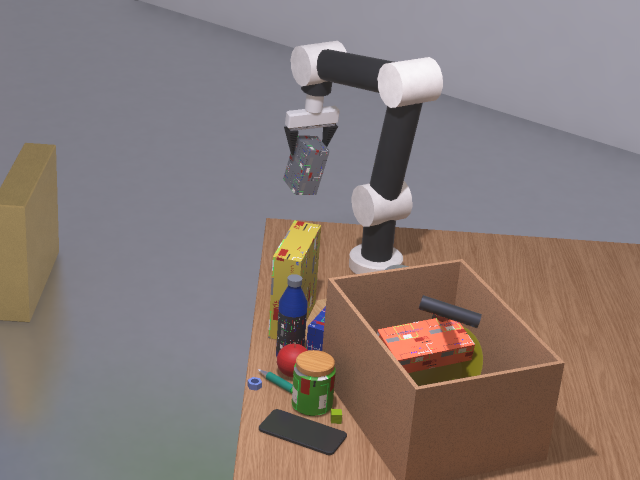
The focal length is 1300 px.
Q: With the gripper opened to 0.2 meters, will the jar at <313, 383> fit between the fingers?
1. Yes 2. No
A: 1.
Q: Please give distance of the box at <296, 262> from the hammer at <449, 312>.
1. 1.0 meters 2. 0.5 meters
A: 2.
